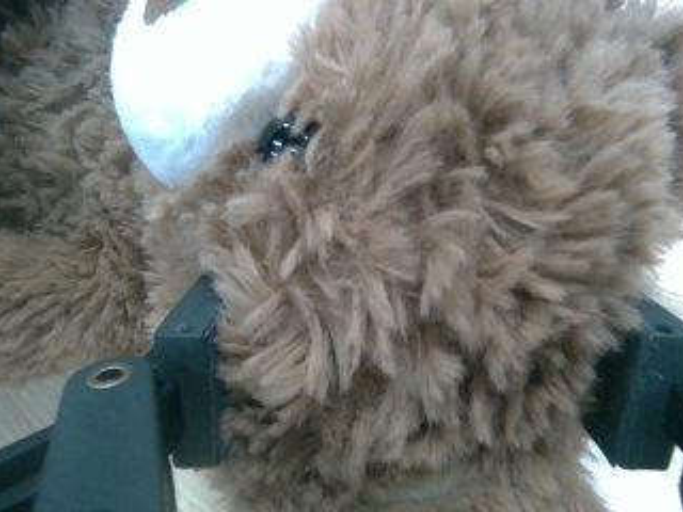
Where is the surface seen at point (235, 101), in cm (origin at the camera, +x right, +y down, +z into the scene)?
(-1.7, -2.5, 7.7)

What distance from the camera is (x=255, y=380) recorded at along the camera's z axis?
0.244 feet

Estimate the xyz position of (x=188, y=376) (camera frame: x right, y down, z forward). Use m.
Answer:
(-0.024, 0.019, 0.074)

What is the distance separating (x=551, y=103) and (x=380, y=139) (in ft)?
0.084

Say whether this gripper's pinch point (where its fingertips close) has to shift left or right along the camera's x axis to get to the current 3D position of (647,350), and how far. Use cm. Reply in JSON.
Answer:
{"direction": "right", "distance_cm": 3.4}

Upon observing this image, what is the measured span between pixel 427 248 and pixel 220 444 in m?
0.048

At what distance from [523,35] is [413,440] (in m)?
0.065

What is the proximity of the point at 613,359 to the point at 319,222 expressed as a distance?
0.054 metres

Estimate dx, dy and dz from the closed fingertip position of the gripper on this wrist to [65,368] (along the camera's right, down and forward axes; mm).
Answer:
(-98, 28, 32)

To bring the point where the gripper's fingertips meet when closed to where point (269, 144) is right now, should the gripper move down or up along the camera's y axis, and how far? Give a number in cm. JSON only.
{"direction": "up", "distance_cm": 2.4}

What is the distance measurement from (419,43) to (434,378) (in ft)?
0.165

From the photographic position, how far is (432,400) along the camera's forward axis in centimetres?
6.9

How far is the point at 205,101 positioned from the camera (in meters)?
0.078

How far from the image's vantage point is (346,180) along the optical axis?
0.231 feet

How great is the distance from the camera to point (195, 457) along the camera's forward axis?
0.260 feet

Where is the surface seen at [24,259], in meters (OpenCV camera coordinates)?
(-0.099, 0.001, 0.149)

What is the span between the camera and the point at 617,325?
70 mm

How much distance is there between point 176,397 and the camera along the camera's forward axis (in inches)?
2.93

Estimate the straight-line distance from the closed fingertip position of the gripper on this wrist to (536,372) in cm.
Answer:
4.5

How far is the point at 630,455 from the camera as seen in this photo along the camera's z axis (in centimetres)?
7.5

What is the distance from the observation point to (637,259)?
0.215 feet

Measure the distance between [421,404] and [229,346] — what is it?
32 millimetres
